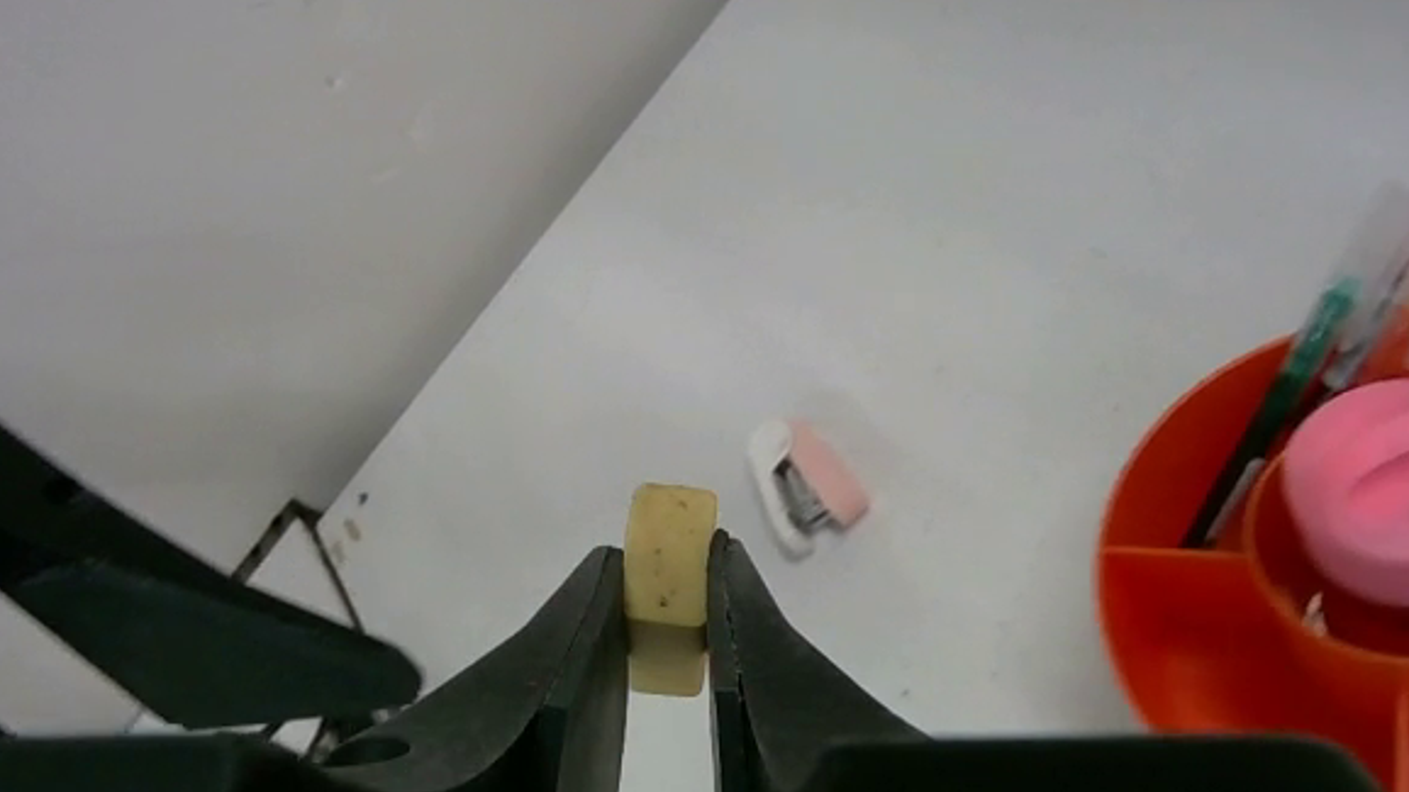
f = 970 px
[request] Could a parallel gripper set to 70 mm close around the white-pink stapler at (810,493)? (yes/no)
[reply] yes
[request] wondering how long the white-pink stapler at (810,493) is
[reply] 57 mm
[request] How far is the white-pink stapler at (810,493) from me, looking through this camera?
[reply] 440 mm
